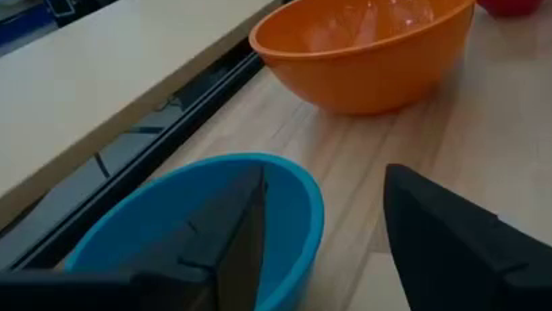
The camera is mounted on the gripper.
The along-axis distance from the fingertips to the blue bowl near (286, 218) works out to 13.8 centimetres.
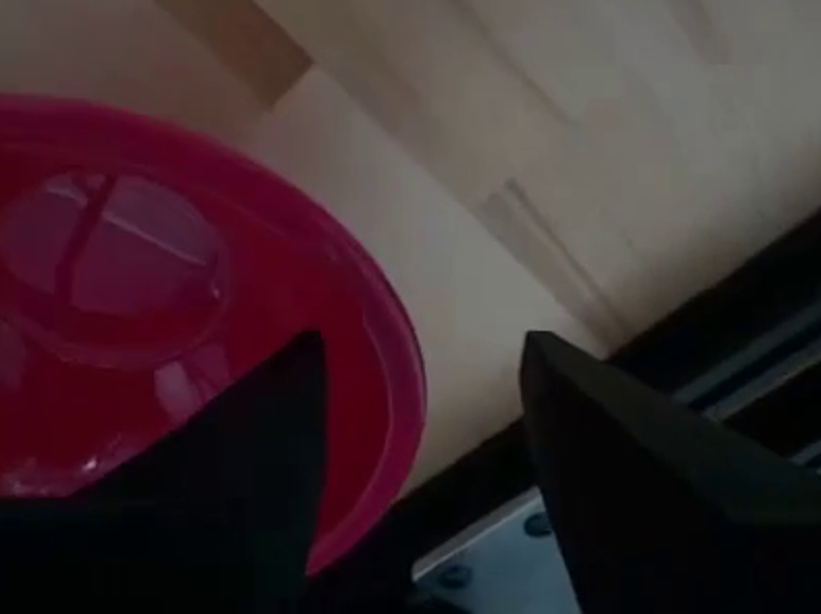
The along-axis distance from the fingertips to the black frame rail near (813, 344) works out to 5.2 centimetres.
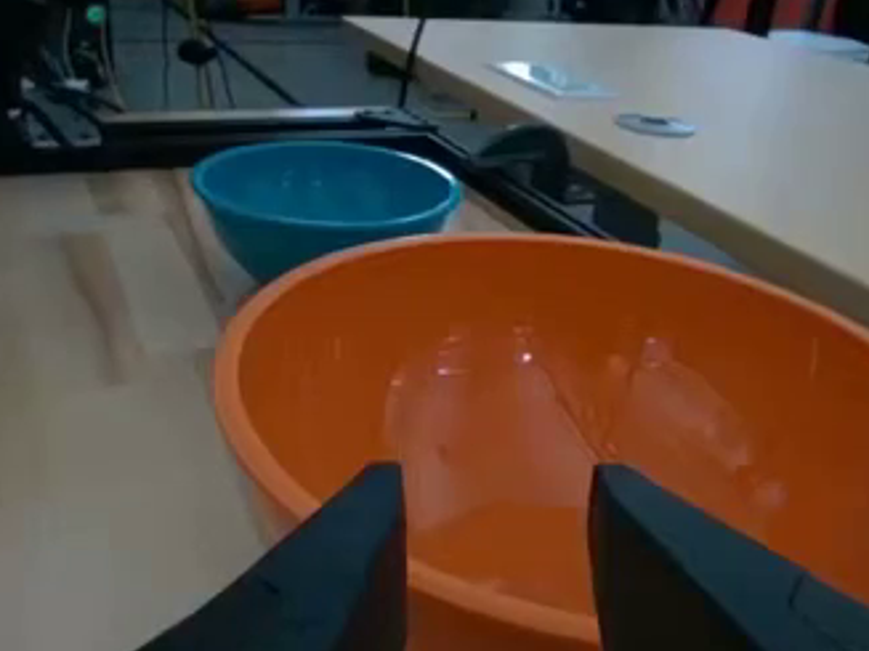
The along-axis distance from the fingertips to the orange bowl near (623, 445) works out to 20.0 centimetres.
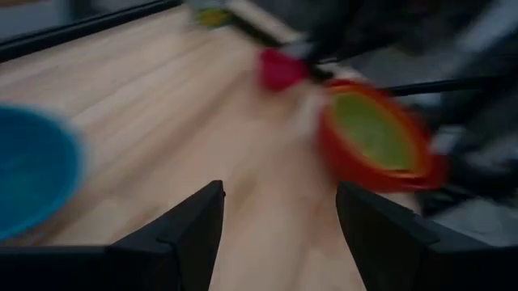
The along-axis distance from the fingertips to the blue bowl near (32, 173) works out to 16.6 centimetres.
